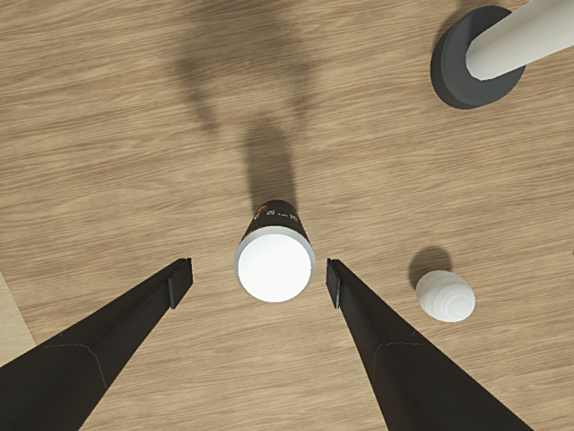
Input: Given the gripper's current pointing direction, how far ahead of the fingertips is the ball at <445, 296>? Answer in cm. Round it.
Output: About 9 cm.
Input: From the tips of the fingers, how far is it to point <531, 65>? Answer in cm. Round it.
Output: About 36 cm.
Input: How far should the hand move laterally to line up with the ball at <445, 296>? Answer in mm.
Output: 188 mm right.
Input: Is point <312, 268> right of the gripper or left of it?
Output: Right.
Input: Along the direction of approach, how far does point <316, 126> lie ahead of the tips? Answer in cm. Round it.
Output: About 14 cm.
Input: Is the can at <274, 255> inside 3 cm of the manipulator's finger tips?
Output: Yes.
